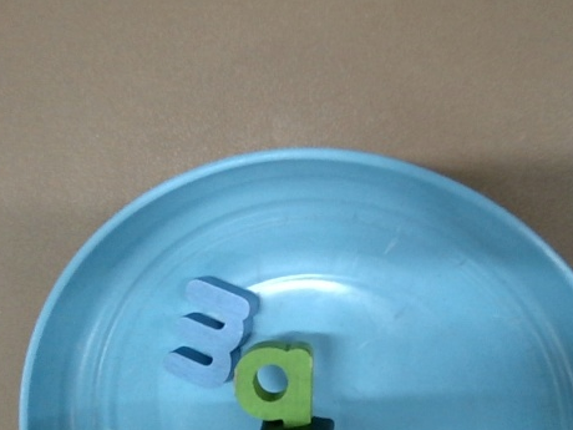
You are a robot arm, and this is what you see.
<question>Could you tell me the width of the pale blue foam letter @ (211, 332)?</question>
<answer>Around 24mm across.</answer>
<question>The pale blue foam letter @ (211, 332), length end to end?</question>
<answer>It measures roughly 38mm.</answer>
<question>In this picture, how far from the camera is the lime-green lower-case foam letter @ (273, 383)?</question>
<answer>I'd estimate 167mm.</answer>
